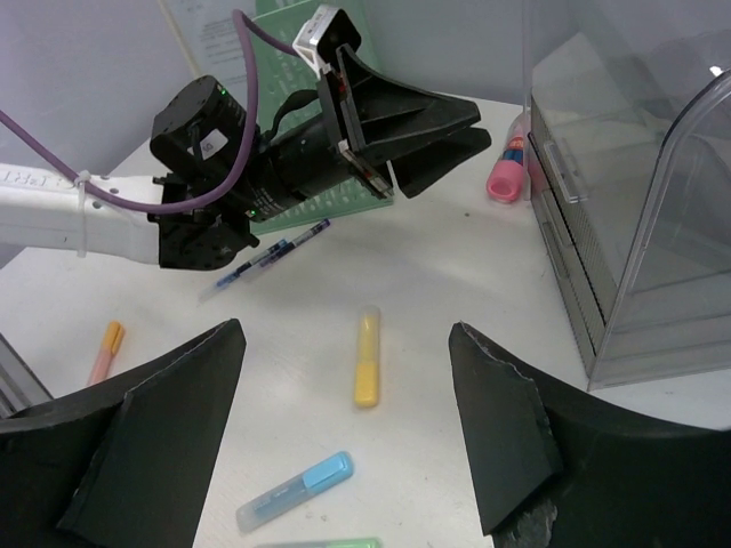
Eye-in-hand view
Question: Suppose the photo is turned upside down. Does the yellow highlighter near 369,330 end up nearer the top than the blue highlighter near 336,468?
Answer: No

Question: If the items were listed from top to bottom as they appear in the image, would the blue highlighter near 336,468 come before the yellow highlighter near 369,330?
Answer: No

